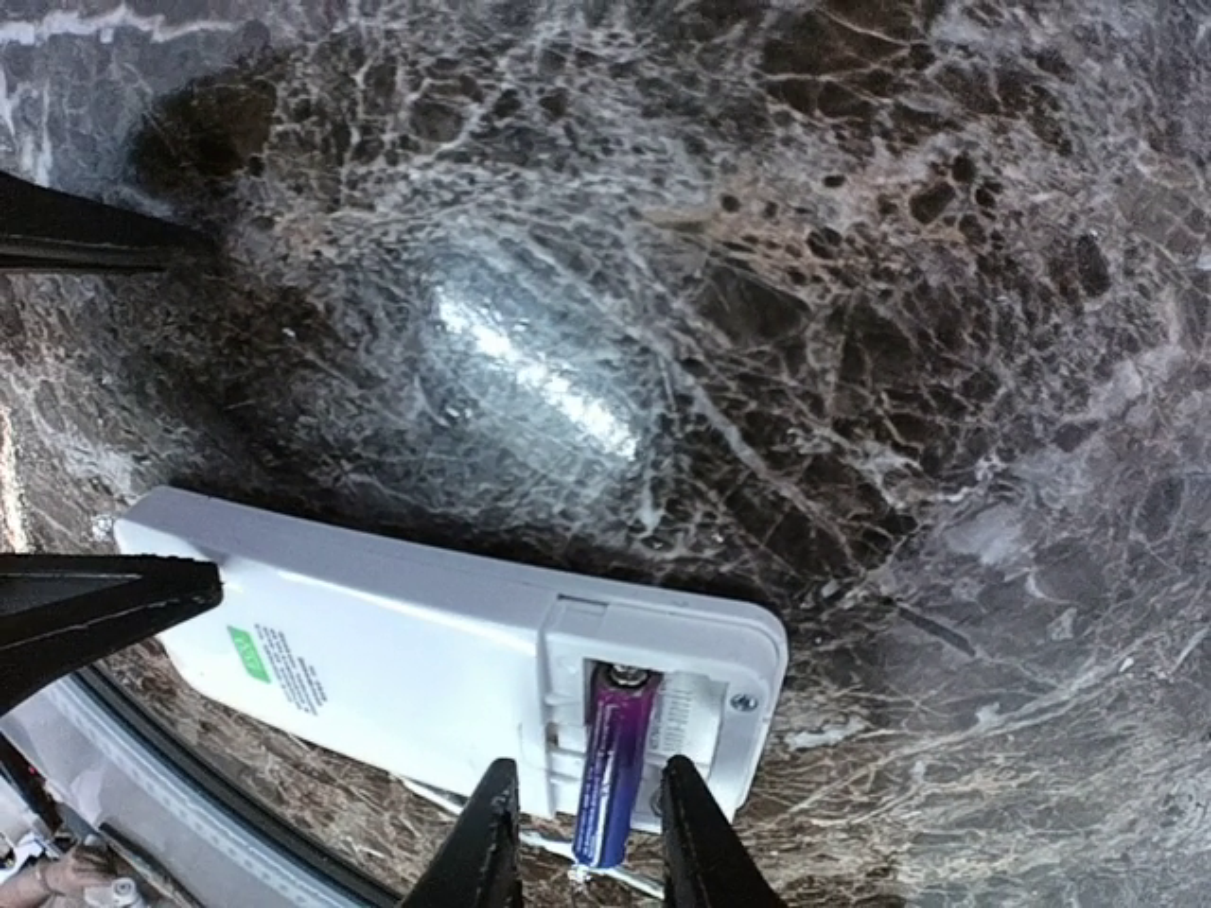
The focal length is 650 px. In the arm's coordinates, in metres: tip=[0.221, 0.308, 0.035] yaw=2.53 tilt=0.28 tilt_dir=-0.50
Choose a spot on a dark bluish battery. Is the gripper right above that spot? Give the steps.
Dark bluish battery: pixel (625, 691)
Going straight down, the gripper lands at: (598, 759)
Error right in the image ≈ 0.004 m
Error up in the image ≈ 0.014 m
Image right, in the arm's axes = (cos(yaw), sin(yaw)) = (cos(2.53), sin(2.53)) = (-0.819, 0.574)
Image up, in the arm's axes = (-sin(yaw), cos(yaw)) = (-0.574, -0.819)
Move = error right × image right + error up × image up = 0.004 × (-0.819, 0.574) + 0.014 × (-0.574, -0.819) = (-0.011, -0.009) m
Goal = tip + move = (0.221, 0.308) + (-0.011, -0.009) = (0.210, 0.299) m
Distance to move = √((-0.011)² + (-0.009)²) = 0.014 m
Lined up (within 0.02 m)? 0.014 < 0.02, so yes
